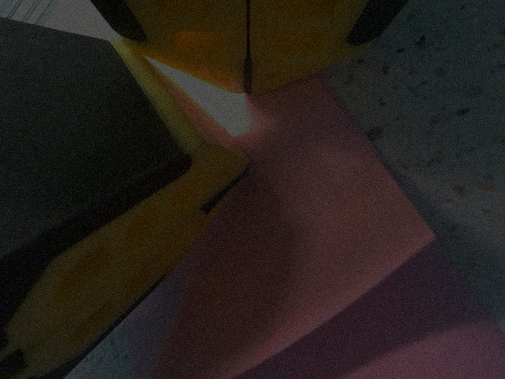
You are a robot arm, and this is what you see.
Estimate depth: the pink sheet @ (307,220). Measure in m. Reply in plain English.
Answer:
Estimated at 0.08 m.
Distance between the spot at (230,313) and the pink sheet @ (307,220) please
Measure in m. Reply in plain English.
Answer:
It's about 0.03 m.
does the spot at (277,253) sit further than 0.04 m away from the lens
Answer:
Yes.
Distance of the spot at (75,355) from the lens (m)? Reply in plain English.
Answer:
The camera is 0.06 m from the spot at (75,355).
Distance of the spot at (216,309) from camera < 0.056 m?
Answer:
No.
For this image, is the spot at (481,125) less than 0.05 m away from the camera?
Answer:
No.
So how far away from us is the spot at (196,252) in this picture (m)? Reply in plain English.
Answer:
Close to 0.09 m.
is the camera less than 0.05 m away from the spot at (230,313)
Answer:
No.
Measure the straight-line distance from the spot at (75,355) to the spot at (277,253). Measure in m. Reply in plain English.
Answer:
They're about 0.05 m apart.
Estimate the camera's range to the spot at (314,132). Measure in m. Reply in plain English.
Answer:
Estimated at 0.08 m.
